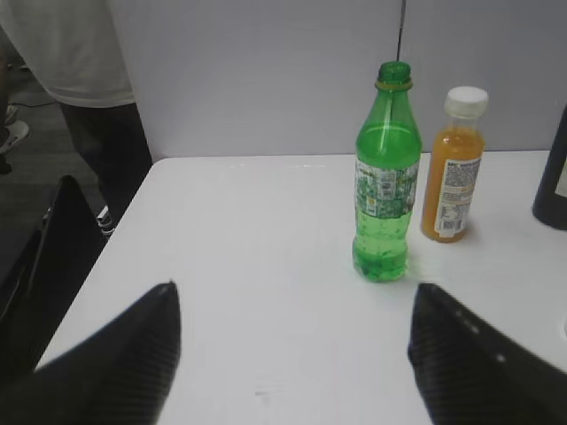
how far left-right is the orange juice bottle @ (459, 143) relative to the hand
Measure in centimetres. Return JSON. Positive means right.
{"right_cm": 17.8}

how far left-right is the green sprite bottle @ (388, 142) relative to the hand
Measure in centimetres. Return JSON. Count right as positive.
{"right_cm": 8.7}

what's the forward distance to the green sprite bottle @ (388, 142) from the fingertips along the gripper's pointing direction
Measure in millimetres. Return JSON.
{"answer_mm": 280}

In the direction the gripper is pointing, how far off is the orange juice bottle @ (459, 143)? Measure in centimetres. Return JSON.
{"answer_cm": 35.2}

